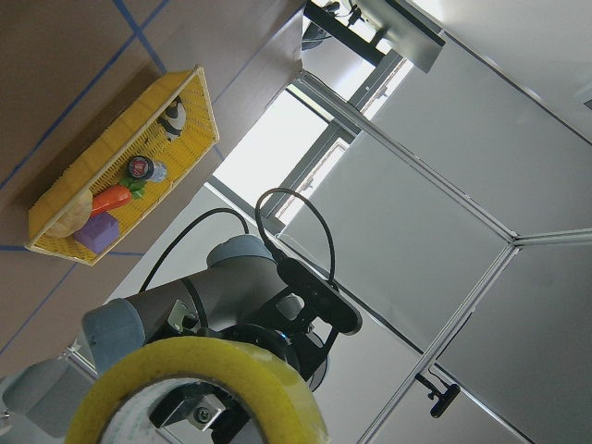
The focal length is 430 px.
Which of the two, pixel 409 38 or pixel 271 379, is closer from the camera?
pixel 271 379

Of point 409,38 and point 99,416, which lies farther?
point 409,38

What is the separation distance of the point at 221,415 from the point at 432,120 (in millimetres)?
2734

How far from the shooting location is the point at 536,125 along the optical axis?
2703 mm

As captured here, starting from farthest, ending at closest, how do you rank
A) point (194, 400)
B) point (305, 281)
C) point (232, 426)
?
point (305, 281) > point (232, 426) > point (194, 400)

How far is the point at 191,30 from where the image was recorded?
0.73 metres

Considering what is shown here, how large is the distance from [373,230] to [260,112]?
1.51m

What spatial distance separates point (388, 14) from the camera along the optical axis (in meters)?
0.92

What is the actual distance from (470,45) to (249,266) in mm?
2742

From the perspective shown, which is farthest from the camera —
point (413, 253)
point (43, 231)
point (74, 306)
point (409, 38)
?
point (413, 253)

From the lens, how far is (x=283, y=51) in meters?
1.17

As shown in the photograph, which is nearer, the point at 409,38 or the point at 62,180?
the point at 62,180

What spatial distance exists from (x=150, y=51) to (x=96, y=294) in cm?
83.0

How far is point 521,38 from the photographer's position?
232.2 centimetres

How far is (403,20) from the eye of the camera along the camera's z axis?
0.89 meters

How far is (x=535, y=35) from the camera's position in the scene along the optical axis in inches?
88.04

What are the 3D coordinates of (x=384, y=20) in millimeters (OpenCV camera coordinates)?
(202, -466, 985)

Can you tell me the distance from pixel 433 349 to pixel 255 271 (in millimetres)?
1000

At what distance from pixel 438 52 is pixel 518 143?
207.5 cm

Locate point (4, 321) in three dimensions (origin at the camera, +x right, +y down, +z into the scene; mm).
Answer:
(-598, 200, 875)

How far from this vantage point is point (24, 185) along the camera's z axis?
25.15 inches

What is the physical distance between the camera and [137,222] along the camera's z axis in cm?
93.6

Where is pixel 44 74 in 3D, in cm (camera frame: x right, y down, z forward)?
(-31.0, -18.4, 52.7)
